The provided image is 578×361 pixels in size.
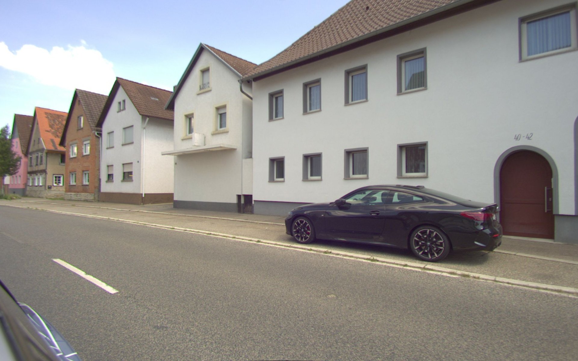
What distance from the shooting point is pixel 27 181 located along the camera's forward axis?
42.6 meters

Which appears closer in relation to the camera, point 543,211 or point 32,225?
point 543,211

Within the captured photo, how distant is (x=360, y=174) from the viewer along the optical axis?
36.7 feet

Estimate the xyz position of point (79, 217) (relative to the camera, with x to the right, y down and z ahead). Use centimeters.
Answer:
(-1032, 188, 1516)

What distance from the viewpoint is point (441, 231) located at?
5.35 meters

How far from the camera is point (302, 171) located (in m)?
11.9

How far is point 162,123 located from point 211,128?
8.59m

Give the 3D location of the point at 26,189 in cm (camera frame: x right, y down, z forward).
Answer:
(-3651, 146, 4240)

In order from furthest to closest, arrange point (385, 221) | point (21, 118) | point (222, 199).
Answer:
point (21, 118) → point (222, 199) → point (385, 221)

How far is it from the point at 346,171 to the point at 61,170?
1622 inches

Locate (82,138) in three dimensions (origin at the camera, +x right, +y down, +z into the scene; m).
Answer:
(-19.31, -3.78, 28.69)

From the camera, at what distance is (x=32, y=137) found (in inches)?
1633

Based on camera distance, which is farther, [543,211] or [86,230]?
[86,230]

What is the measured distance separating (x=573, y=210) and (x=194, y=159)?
15398mm

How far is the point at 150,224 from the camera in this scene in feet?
38.8

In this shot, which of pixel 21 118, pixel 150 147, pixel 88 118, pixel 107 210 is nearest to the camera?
pixel 107 210

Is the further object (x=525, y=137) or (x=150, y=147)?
(x=150, y=147)

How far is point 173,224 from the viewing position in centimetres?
1158

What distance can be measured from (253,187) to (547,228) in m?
10.1

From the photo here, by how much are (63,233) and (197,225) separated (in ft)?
13.7

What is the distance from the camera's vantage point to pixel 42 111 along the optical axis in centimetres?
4033

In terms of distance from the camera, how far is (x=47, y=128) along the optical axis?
3928 cm

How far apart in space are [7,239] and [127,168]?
49.0 ft
